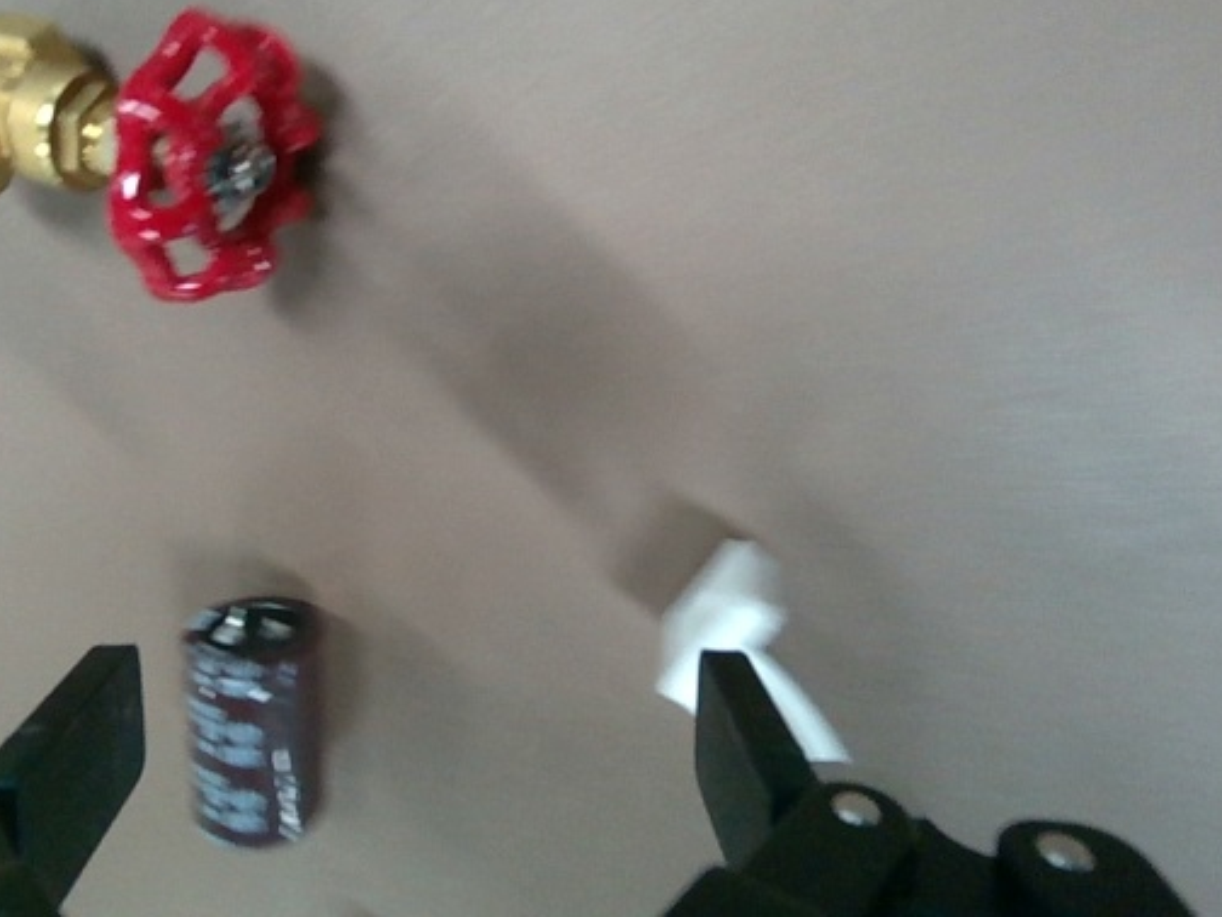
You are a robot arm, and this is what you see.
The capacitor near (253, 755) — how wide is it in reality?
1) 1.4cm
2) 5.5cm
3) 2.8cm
3

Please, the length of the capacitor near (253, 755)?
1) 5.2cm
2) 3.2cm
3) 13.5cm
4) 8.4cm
1

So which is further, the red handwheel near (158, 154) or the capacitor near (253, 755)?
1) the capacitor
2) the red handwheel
1

